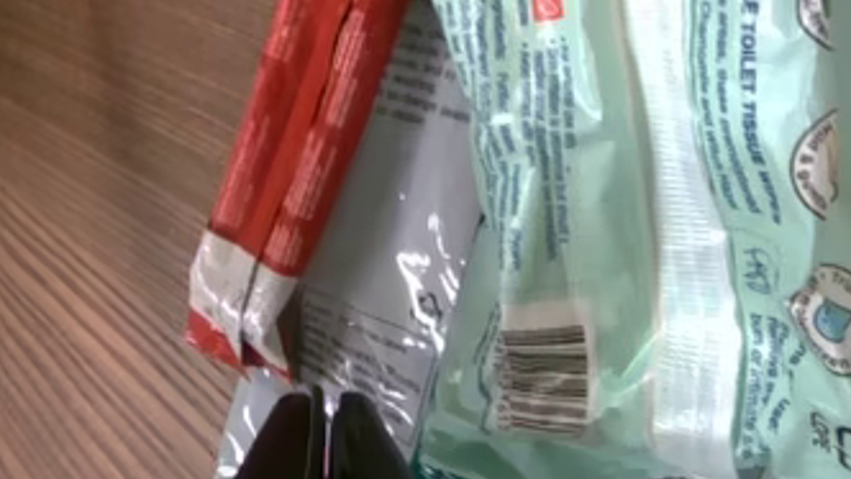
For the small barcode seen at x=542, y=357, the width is 12 millimetres.
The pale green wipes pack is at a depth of 110 millimetres.
